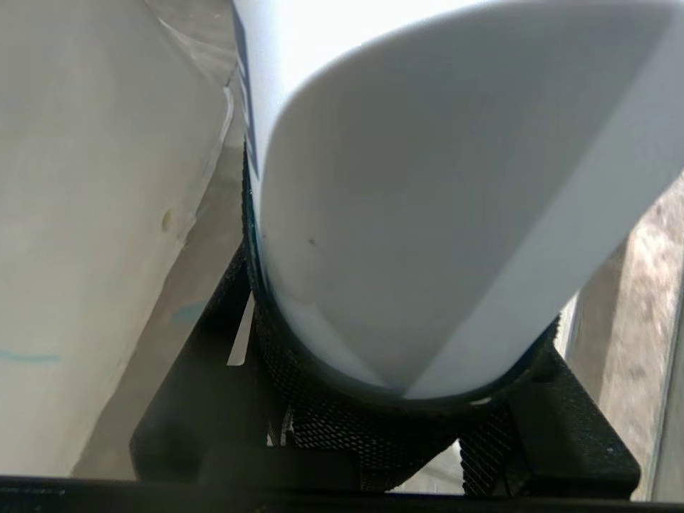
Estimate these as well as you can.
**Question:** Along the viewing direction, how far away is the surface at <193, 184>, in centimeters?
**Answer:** I'd say 35.0 cm.

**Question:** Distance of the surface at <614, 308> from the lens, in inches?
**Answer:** Around 12.5 in.

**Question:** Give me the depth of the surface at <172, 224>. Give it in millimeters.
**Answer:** 333 mm, roughly.

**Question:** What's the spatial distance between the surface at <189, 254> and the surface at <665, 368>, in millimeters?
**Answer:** approx 342 mm

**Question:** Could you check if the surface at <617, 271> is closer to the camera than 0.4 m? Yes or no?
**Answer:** Yes

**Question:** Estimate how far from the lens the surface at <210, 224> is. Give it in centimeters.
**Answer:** About 36.5 cm.

